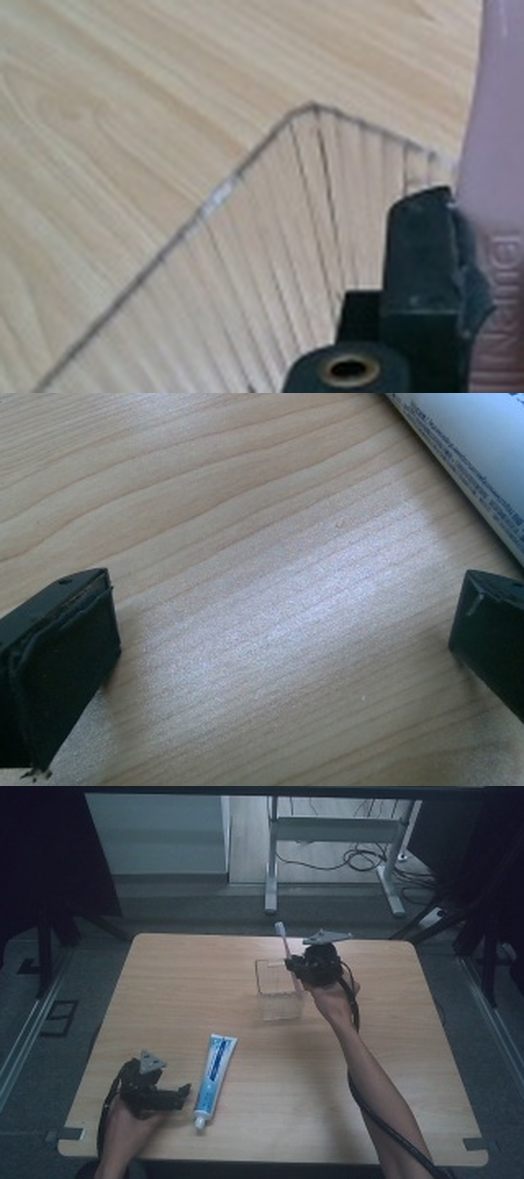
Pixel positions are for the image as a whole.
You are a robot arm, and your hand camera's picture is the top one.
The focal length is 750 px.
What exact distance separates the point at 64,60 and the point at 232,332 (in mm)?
261

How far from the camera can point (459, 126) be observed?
32.5cm

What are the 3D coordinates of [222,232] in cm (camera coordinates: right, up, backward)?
(-0.7, -0.8, -16.6)

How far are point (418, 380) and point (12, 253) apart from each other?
272 millimetres

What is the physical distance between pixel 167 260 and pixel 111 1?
0.311 metres

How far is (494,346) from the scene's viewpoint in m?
0.090

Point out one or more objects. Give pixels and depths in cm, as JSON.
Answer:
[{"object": "cup", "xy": [225, 294], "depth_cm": 17.6}, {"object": "pink toothbrush", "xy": [504, 139], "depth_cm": 8.4}]

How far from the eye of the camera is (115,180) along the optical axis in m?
0.340

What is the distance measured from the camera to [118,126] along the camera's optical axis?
365 mm

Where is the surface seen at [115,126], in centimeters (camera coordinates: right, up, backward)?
(-6.4, 3.2, -36.5)

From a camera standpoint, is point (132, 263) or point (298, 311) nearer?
point (298, 311)

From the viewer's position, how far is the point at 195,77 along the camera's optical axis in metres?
0.379

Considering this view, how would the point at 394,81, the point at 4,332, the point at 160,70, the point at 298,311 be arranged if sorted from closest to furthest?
the point at 298,311 → the point at 4,332 → the point at 394,81 → the point at 160,70

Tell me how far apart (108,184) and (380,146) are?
19.6 centimetres

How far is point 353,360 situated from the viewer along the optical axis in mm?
71

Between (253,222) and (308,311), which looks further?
(308,311)

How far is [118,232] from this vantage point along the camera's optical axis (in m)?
0.319

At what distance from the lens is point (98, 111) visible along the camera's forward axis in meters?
0.374
